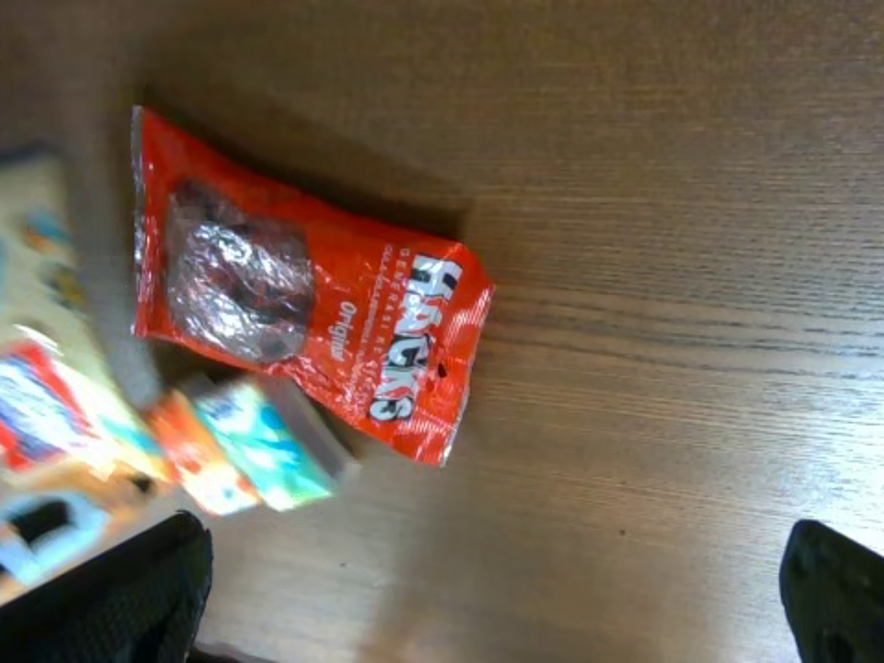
[request] What distance along the pointing axis separates the jaws from the red packet?
[reply] ~15.4 cm.
[request] is the red packet left of the jaws
(Y/N)
[reply] Y.
